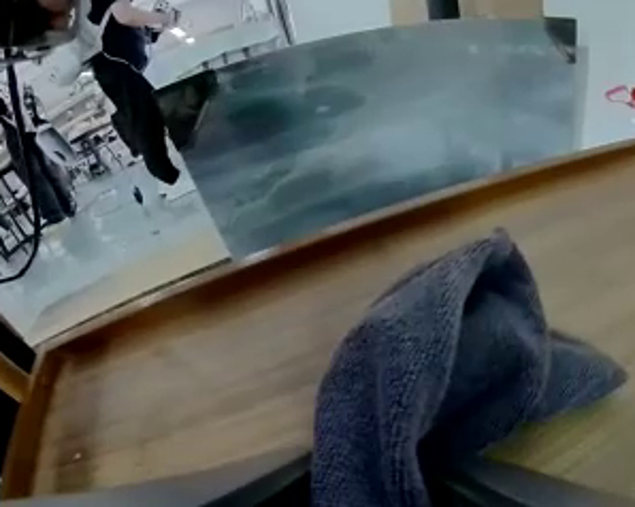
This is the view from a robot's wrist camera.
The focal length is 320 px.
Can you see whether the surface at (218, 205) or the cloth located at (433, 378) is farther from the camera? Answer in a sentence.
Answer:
As for the surface at (218, 205) and the cloth located at (433, 378), the farther away is the surface at (218, 205).
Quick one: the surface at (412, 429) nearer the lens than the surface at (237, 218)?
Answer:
Yes.
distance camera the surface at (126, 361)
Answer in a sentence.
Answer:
Seen from the camera, the surface at (126, 361) lies at a depth of 19.6 cm.
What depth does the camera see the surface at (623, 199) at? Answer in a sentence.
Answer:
Along the camera's viewing axis, the surface at (623, 199) is 17.8 cm out.
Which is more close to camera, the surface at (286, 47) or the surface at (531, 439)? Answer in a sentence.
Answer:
Between the surface at (286, 47) and the surface at (531, 439), the one closer to the camera is the surface at (531, 439).
